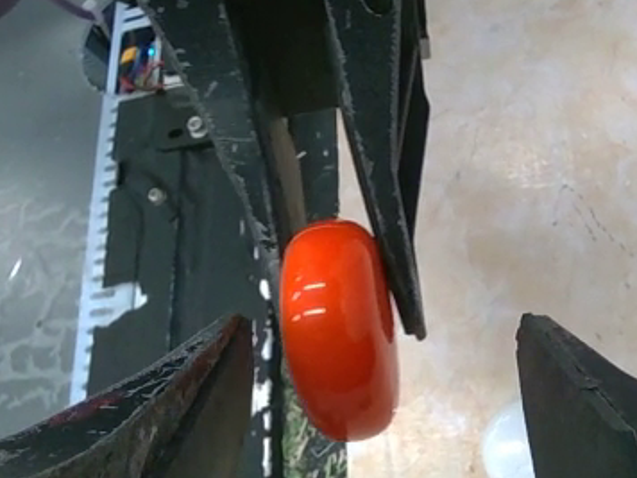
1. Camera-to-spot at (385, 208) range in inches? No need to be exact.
6 inches
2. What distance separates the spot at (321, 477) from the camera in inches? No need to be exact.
14 inches
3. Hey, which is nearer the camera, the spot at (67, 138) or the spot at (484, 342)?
the spot at (484, 342)
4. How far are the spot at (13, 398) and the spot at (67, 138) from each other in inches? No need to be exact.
7 inches
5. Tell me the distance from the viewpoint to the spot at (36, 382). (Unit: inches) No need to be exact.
17 inches
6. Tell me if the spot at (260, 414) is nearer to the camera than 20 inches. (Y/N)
Y
